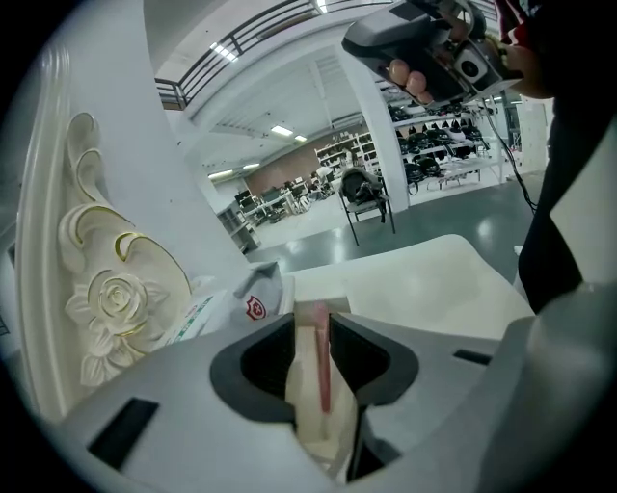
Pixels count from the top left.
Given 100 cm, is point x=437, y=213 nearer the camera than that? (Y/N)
N
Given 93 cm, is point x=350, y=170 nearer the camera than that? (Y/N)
N
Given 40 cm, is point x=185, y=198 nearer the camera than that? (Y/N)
Y
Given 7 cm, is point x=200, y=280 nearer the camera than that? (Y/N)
N
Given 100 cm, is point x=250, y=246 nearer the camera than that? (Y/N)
N
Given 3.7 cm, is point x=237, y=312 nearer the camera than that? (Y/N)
N
